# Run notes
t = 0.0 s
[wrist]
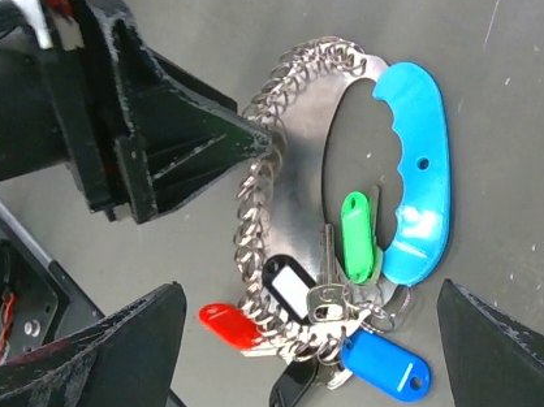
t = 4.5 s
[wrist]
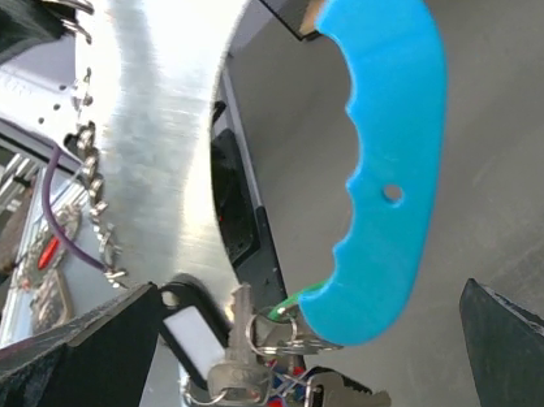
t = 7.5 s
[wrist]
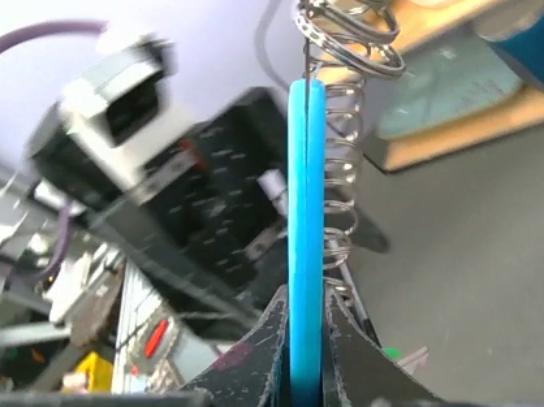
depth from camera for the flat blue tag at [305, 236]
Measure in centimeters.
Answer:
9.3 centimeters.
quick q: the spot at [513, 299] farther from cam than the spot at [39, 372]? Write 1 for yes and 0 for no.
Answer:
0
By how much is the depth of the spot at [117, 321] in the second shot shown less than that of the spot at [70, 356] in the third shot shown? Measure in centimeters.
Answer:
282.5 centimeters.
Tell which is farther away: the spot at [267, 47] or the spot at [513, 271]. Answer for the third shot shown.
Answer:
The spot at [267, 47].
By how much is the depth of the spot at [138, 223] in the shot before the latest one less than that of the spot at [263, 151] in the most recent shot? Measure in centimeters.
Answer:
13.7 centimeters.
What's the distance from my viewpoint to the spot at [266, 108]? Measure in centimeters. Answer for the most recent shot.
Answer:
30.9 centimeters.
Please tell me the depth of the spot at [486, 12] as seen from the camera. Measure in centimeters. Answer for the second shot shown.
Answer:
38.3 centimeters.
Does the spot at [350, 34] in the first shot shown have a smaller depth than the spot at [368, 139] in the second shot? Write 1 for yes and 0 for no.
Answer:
0
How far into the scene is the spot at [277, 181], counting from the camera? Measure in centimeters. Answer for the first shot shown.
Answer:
31.2 centimeters.
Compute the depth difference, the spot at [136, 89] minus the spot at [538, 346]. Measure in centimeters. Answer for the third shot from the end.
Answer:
12.7 centimeters.
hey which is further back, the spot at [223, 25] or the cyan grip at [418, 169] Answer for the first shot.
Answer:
The spot at [223, 25].
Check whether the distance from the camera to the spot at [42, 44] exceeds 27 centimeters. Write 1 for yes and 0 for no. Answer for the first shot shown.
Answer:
0
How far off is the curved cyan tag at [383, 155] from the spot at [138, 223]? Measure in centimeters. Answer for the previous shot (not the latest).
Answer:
9.4 centimeters.
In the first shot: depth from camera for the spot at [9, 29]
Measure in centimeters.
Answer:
20.8 centimeters.
